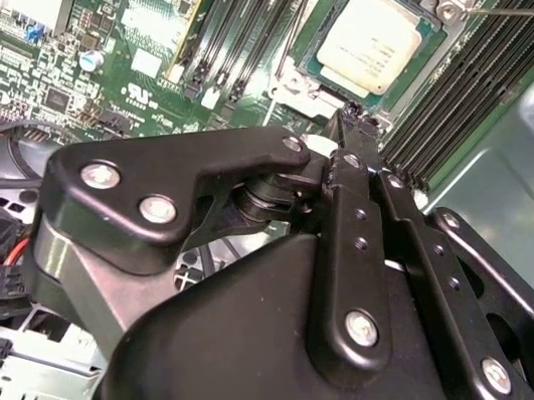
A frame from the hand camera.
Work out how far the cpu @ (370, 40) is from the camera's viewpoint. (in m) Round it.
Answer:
0.20 m
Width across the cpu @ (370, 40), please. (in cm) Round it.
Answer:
4 cm
